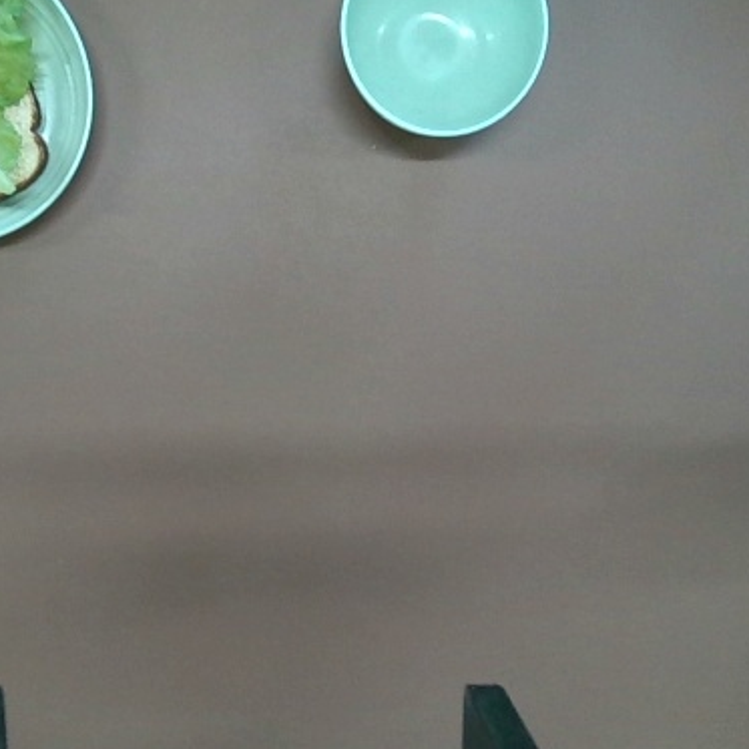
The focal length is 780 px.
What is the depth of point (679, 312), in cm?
58.4
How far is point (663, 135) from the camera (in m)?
0.563
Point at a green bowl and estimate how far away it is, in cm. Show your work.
Position in the image: (446, 3)
Opposite edges: (342, 27), (547, 27)
Apparent size = 547 - 342 = 205 px
Real size ~ 13.4 cm
Depth = focal length * real size / apparent size = 780 * 13.4 / 205 = 51.0 cm
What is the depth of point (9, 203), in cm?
55.0
